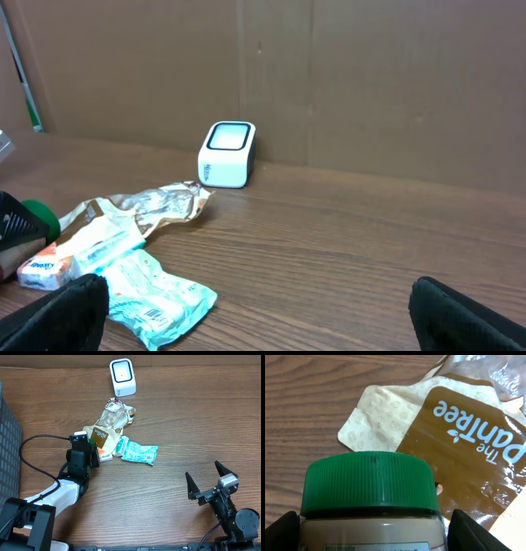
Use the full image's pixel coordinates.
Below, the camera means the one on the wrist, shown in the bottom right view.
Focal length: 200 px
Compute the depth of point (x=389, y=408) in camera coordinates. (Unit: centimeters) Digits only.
13.8
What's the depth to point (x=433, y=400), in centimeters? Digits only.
13.1
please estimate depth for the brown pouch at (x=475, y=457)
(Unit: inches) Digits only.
4.8
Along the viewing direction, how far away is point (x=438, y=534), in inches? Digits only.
3.2
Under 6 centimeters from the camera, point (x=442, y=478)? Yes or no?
No
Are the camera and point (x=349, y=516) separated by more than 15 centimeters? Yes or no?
No
